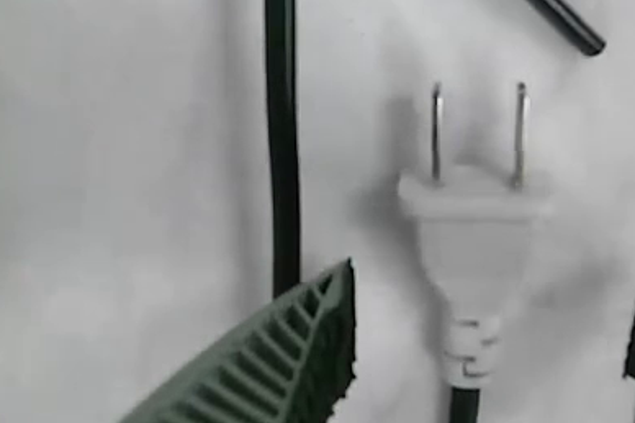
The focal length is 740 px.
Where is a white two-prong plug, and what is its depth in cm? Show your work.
Pixel: (475, 217)
Edge pixels: (419, 244), (541, 219)
Size in pixels = √((541 - 419)² + (244 - 219)²) = 125 px
True size ≈ 2.2 cm
Distance = focal length × true size / size in pixels = 740 × 2.2 / 125 = 13.0 cm
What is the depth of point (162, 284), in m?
0.14
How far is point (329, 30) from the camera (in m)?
0.12
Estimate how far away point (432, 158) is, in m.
0.13
